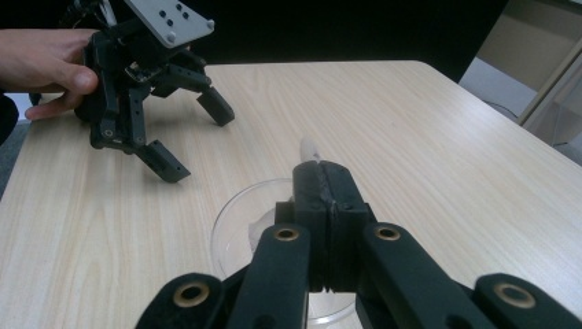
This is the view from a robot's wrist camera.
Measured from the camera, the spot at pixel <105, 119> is 21.3 centimetres away.
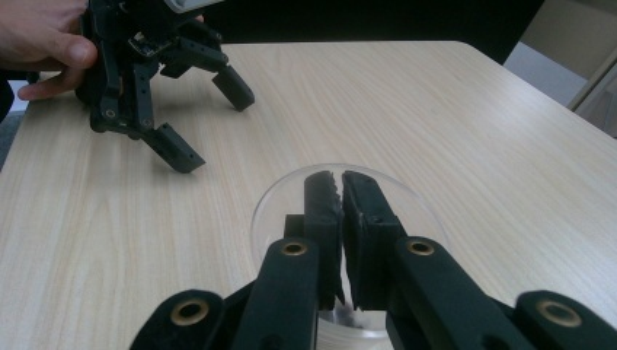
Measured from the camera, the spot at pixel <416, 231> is 23.4 centimetres away.
